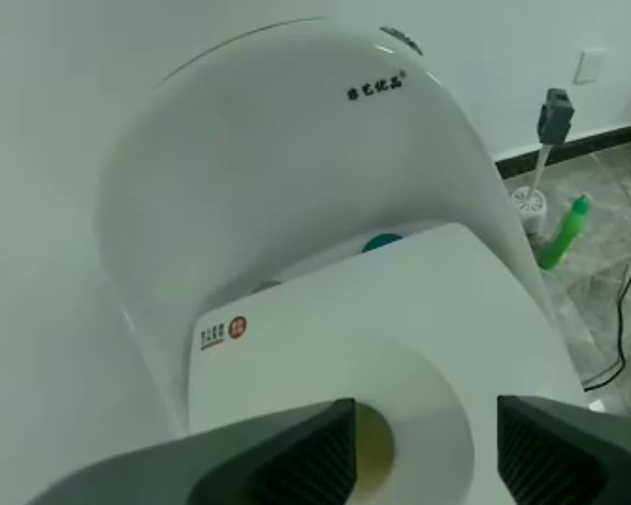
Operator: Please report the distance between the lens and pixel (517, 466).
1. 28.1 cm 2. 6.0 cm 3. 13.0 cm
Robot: 2.
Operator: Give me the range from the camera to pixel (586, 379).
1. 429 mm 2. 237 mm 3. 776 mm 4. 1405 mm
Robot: 1.
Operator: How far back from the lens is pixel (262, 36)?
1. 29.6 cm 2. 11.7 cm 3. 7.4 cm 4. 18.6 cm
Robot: 4.
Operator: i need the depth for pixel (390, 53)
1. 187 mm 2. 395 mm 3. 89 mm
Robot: 1.
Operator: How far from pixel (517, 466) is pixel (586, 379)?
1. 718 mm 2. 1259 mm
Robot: 1.
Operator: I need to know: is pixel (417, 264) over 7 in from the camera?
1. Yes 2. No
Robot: 1.
